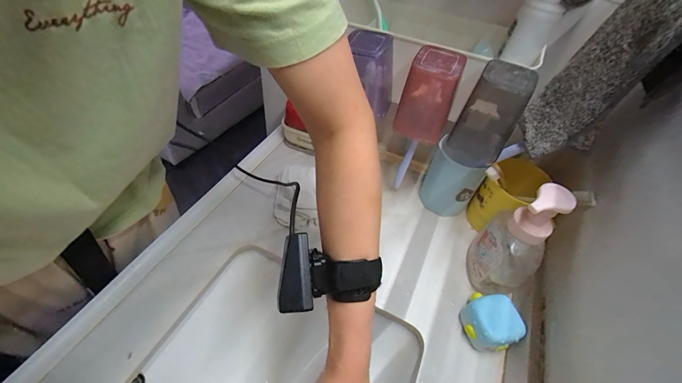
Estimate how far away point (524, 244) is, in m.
0.34
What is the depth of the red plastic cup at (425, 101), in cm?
37.2
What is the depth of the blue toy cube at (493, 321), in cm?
36.5
